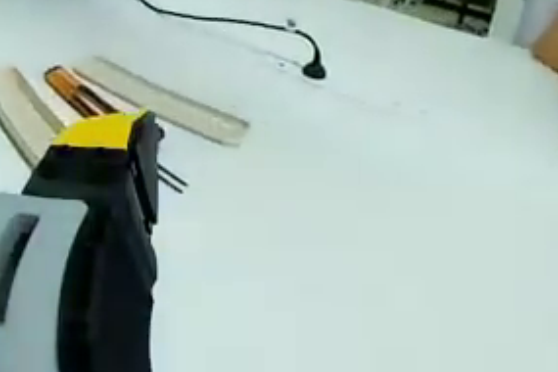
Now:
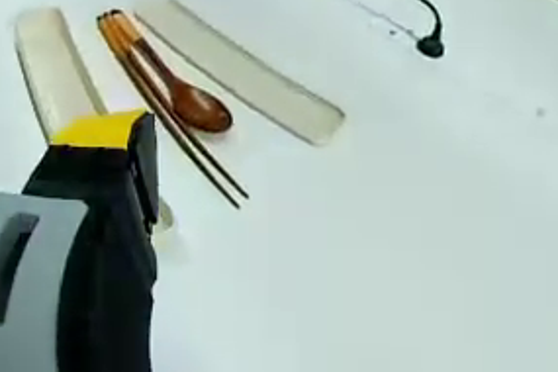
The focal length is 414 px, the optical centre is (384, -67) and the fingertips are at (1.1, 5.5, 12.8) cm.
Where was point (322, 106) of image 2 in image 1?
[231, 121]
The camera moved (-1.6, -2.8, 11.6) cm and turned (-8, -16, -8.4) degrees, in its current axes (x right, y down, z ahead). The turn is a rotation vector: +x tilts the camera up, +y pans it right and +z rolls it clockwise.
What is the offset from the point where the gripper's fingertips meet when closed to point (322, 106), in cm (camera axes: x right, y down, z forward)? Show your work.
Match in image 1: (231, 121)
Lens distortion: too large to triangulate
Depth by eye ≈ 35.9 cm
Right of the camera ≈ -5.8 cm
Down from the camera ≈ 16.2 cm
Offset = (right, down, depth) - fingertips = (-5.8, 16.2, 35.9) - (1.1, 5.5, 12.8) = (-6.9, 10.7, 23.1) cm
Would the fingertips close on that exact spot? no
